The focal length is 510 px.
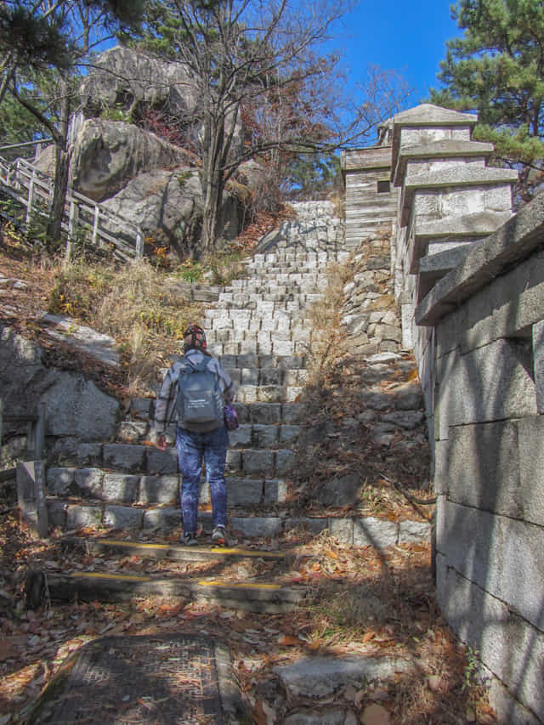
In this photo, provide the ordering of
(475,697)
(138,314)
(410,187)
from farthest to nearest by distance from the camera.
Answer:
(138,314) → (410,187) → (475,697)

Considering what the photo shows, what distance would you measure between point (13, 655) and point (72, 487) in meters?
2.17

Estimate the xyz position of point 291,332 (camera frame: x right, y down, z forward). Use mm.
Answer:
(297, -442, 7598)

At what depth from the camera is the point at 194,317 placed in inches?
328

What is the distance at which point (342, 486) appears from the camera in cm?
441

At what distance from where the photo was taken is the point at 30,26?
411 centimetres

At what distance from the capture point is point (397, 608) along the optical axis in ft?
9.88

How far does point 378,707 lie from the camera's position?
2324 millimetres

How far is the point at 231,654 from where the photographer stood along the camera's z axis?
260 centimetres

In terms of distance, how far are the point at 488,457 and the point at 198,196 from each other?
42.5 feet

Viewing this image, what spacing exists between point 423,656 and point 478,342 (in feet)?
5.34

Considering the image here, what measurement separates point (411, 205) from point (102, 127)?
13.0 m

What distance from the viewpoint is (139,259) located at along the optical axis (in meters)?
9.78

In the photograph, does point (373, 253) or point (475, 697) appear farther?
point (373, 253)

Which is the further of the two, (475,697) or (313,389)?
(313,389)

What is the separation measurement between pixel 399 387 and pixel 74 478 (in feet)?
11.0

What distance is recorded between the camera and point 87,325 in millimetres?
7094

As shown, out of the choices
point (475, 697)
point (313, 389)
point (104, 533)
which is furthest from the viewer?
point (313, 389)

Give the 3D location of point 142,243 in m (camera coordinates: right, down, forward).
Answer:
(-3.01, -2.76, 11.88)

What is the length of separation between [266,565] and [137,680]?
5.47ft

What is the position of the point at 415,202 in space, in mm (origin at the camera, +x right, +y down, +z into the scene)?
(1010, -1127, 3605)

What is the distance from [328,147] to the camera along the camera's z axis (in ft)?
40.2
